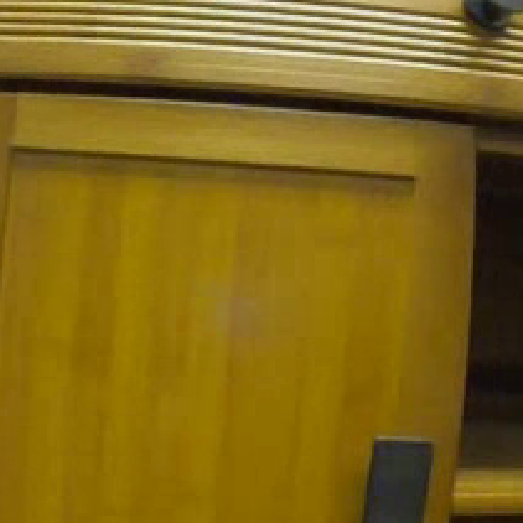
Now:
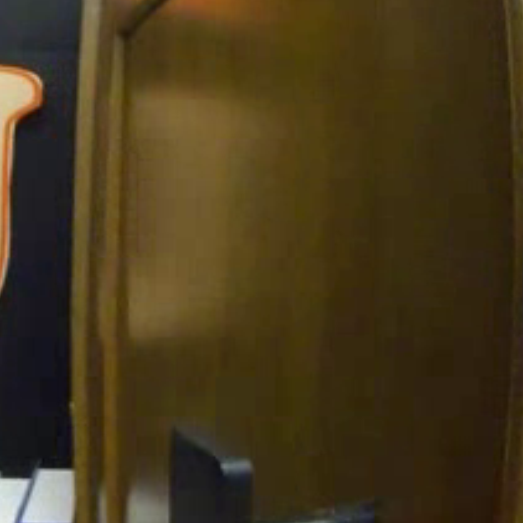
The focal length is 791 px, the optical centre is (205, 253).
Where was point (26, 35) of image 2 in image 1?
hidden
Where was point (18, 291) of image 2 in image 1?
hidden
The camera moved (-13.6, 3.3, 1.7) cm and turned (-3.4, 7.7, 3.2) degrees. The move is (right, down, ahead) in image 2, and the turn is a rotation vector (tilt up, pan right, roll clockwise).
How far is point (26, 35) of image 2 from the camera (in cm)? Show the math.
Match in image 1: hidden, so can't triangulate
Depth ~ 78.6 cm
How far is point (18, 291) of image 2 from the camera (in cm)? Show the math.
Match in image 1: hidden, so can't triangulate
Depth ~ 80.6 cm
